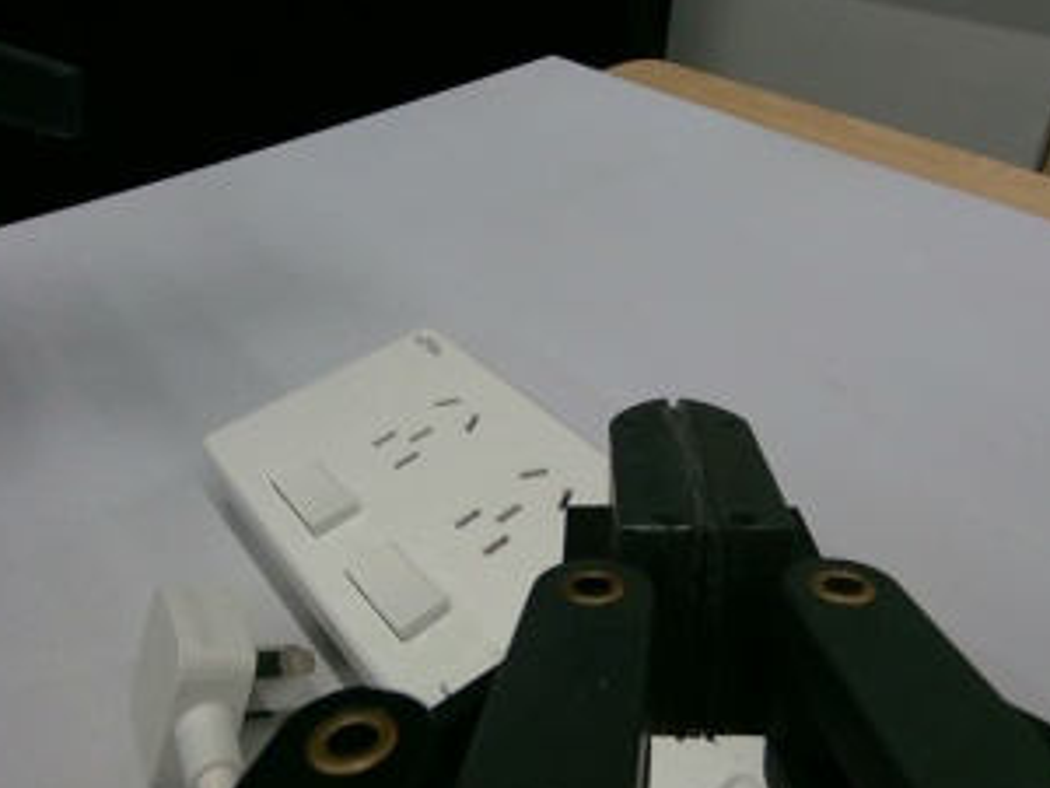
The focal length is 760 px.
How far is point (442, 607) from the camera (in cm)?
18.3
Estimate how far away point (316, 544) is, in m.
0.20
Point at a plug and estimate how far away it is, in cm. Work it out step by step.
Pixel: (197, 667)
Edge pixels: (146, 771), (242, 620)
Span in the image = √((242 − 146)² + (771 − 620)²) = 179 px
True span ≈ 3.8 cm
Distance from the camera = focal length × true span ÷ span in the image = 760 × 3.8 ÷ 179 = 16.1 cm
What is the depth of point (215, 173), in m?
0.44
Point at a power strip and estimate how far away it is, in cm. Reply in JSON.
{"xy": [404, 474], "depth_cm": 21.8}
